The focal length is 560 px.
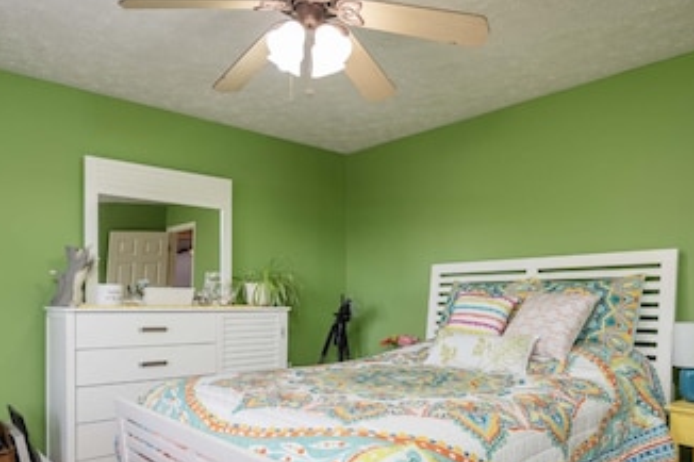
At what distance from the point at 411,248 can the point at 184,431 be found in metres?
2.74

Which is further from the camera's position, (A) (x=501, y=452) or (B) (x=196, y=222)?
(B) (x=196, y=222)

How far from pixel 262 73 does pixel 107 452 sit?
7.66ft

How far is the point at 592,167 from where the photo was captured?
341 centimetres

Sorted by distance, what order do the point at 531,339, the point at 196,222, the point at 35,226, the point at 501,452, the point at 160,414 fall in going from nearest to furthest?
the point at 501,452 < the point at 160,414 < the point at 531,339 < the point at 35,226 < the point at 196,222

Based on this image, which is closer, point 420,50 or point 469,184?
point 420,50

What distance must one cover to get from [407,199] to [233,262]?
1440mm

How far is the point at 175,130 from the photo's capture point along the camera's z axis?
4.03 meters

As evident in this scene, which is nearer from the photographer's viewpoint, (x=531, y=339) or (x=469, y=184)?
(x=531, y=339)

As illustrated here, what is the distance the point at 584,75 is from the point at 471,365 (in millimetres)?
1830

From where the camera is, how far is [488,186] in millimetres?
3961

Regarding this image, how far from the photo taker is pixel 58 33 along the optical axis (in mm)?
2911

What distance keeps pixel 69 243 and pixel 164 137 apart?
966 mm

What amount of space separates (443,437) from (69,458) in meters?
2.29

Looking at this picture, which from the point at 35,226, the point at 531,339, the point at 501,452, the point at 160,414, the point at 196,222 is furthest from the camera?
the point at 196,222

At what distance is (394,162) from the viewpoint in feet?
15.3

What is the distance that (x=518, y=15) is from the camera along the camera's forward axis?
2.72m

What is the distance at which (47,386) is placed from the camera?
327 cm

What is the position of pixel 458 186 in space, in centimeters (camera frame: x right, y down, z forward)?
(81, -30, 415)

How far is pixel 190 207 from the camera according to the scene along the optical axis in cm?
400

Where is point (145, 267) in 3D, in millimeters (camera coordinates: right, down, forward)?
(-1320, 258, 3716)

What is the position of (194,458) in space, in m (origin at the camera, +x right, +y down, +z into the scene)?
(-0.54, 0.81, 1.91)

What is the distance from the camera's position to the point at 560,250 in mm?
3482
